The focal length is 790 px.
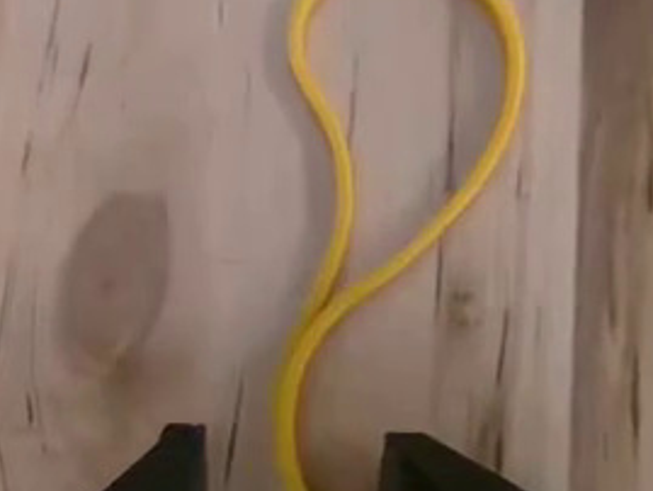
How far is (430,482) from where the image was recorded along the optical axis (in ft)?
0.280

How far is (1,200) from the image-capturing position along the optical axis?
0.349ft

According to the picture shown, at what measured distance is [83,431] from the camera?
0.102 m

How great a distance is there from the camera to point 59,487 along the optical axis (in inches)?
3.97

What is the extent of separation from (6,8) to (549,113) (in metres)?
0.077

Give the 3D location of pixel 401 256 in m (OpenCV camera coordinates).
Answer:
(0.009, 0.002, 0.104)

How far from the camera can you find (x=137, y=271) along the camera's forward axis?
104 mm

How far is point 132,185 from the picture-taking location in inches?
4.17

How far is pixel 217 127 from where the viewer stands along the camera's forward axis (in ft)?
0.351

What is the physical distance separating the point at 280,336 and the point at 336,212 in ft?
0.059

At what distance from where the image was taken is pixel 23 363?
0.103 meters

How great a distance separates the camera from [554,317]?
10.4 cm

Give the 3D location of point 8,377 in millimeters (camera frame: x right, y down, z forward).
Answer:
(-44, 18, 102)

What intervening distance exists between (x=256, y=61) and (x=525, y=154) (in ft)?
0.123

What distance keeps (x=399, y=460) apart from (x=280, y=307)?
0.025m

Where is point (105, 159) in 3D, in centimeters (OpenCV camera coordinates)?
(-3.0, -1.2, 10.7)

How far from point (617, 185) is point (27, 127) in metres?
0.079
